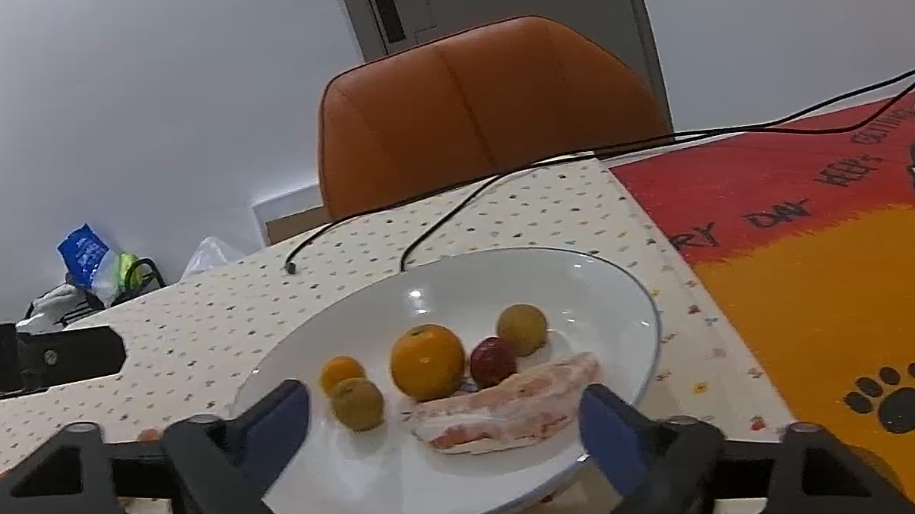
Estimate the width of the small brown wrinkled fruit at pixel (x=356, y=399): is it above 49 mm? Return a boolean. false
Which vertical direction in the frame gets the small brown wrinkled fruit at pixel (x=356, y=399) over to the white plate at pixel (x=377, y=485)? down
